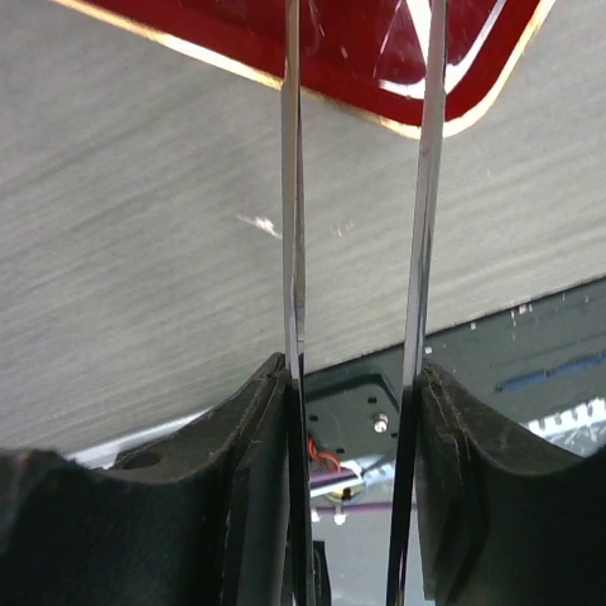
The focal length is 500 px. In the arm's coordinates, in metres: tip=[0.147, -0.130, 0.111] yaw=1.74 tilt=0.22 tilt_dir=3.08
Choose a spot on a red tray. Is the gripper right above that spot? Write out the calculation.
Red tray: at (364, 44)
Spot straight below the gripper: (346, 208)
Offset right in the picture ≈ 0.007 m
Offset up in the picture ≈ 0.070 m
Picture right, in the arm's axes = (cos(yaw), sin(yaw)) = (cos(1.74), sin(1.74)) = (-0.168, 0.986)
Picture up, in the arm's axes = (-sin(yaw), cos(yaw)) = (-0.986, -0.168)
Move = offset right × picture right + offset up × picture up = 0.007 × (-0.168, 0.986) + 0.070 × (-0.986, -0.168) = (-0.070, -0.005) m
Goal = tip + move = (0.147, -0.130) + (-0.070, -0.005) = (0.077, -0.135) m
Length of the move = √((-0.070)² + (-0.005)²) = 0.070 m
Lined up (within 0.02 m)? 0.070 ≥ 0.02, so no
